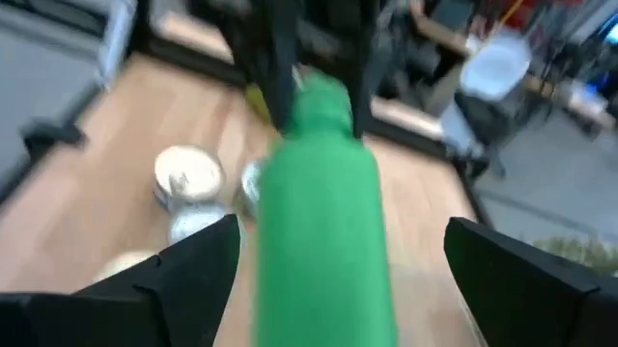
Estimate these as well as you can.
estimated depth of the green bottle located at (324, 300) (inches) = 5
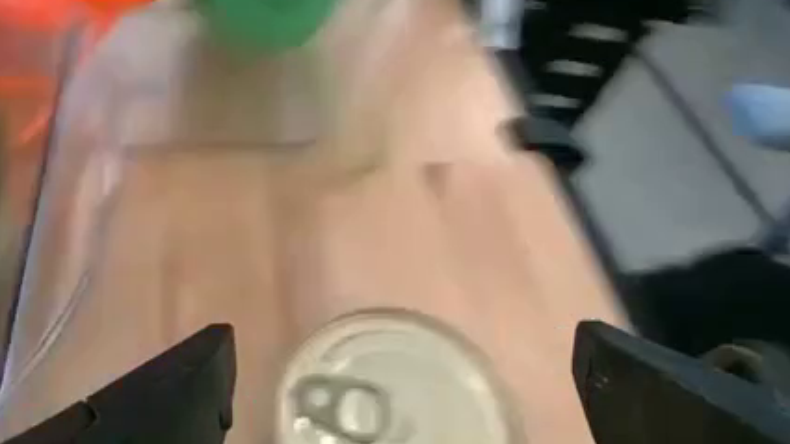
estimated depth of the can located at (396, 443) (inches) = 8
